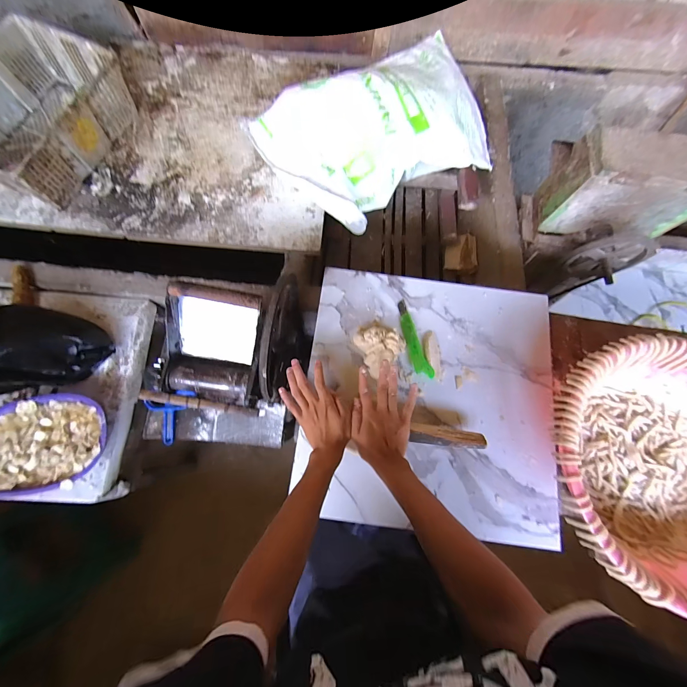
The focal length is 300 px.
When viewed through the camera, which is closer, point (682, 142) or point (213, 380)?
point (213, 380)

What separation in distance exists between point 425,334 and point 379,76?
75.8cm

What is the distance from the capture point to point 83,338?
0.78m

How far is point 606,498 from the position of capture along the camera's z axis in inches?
22.18

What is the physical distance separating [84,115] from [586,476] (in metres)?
1.53

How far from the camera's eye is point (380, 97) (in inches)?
32.81

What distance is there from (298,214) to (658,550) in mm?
1117

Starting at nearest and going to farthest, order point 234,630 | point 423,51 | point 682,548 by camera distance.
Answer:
point 234,630, point 682,548, point 423,51

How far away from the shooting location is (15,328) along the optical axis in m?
0.68

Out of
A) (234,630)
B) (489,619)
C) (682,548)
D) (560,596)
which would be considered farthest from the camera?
(560,596)

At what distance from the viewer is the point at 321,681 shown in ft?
0.82

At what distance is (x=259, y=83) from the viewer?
3.540ft

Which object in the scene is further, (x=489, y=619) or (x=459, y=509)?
(x=459, y=509)

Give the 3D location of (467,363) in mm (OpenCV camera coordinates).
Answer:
(256, 42, 627)

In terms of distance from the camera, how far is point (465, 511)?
55.6cm

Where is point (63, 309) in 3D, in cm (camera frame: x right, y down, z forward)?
(-80.4, -9.8, 87.3)

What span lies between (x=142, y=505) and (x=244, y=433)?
0.92 meters

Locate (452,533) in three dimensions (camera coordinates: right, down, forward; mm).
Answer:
(143, 247, 397)

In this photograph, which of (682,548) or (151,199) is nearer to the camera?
(682,548)

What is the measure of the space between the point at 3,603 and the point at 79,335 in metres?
1.06

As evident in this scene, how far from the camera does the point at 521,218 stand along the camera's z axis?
0.97 meters

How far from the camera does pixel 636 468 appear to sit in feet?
1.85

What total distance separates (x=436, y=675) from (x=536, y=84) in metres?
1.75
